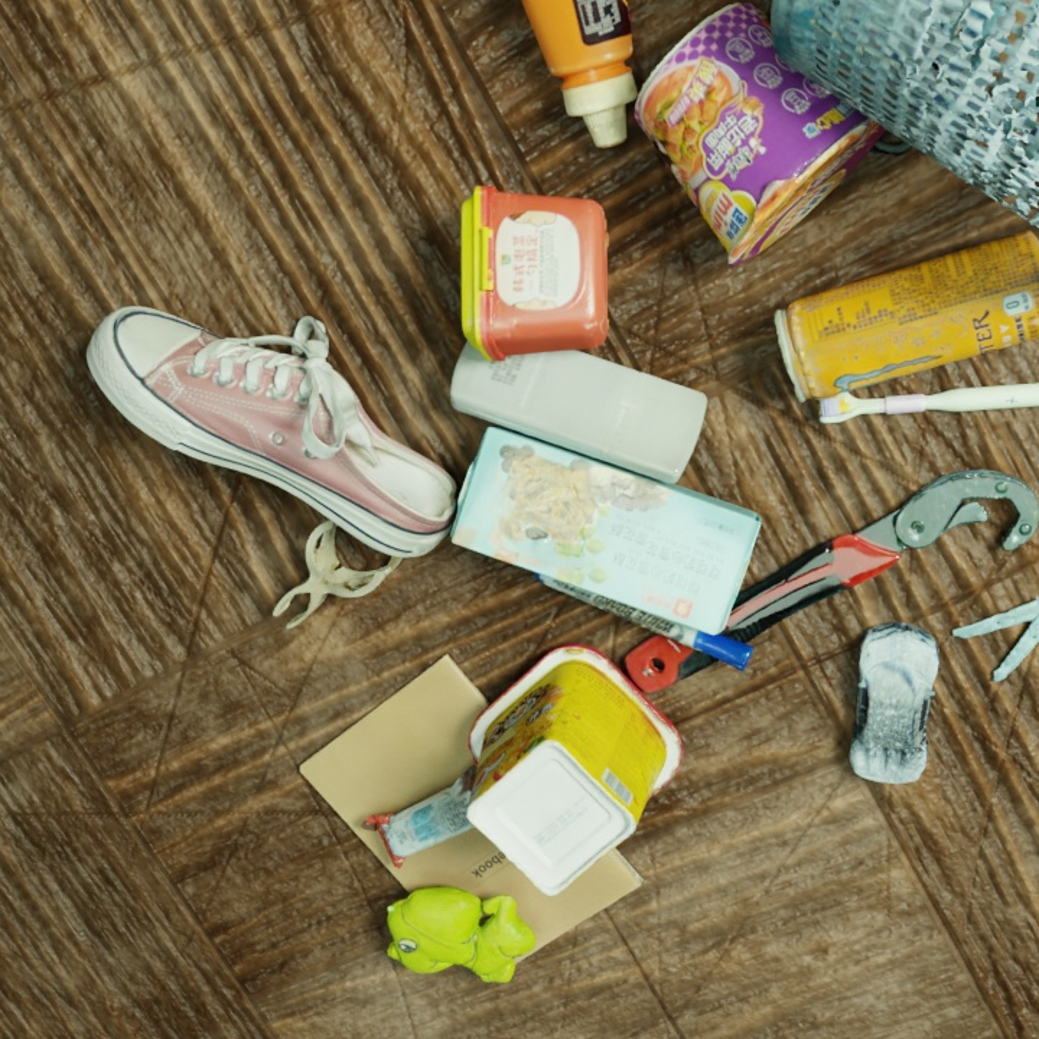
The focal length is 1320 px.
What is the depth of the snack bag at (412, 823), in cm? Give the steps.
Edge pixels: (364, 825), (473, 773)
True size: about 8.2 cm
Apparent size = sqrt((473 - 364)^2 + (825 - 773)^2) = 121 px
Distance = focal length * true size / apparent size = 1320 * 8.2 / 121 = 89.5 cm
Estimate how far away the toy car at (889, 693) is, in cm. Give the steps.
Edge pixels: (902, 622), (885, 783)
True size: about 10.0 cm
Apparent size = sqrt((902 - 885)^2 + (783 - 622)^2) = 162 px
Distance = focal length * true size / apparent size = 1320 * 10.0 / 162 = 81.5 cm
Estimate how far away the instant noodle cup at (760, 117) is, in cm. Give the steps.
Edge pixels: (666, 54), (816, 204)
True size: about 11.2 cm
Apparent size = sqrt((816 - 666)^2 + (204 - 54)^2) = 212 px
Distance = focal length * true size / apparent size = 1320 * 11.2 / 212 = 69.7 cm
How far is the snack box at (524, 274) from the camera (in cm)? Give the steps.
Edge pixels: (491, 186), (492, 361)
True size: about 9.9 cm
Apparent size = sqrt((492 - 491)^2 + (361 - 186)^2) = 175 px
Distance = focal length * true size / apparent size = 1320 * 9.9 / 175 = 74.7 cm
